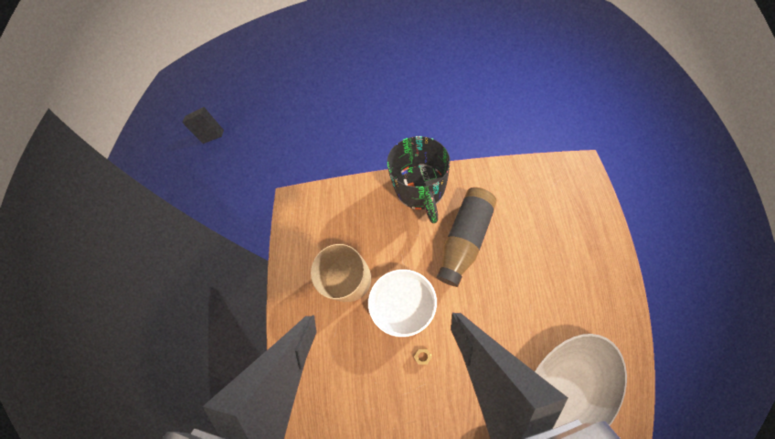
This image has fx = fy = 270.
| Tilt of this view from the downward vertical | 25° |
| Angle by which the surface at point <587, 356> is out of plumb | 58° |
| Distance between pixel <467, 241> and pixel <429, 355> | 14.7 centimeters |
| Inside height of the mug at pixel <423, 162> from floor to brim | 6.6 centimeters |
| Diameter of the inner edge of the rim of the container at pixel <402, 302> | 7.6 centimeters |
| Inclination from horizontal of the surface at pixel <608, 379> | 41° |
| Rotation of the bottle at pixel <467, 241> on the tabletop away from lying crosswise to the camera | 63° |
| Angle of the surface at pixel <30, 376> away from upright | 0° |
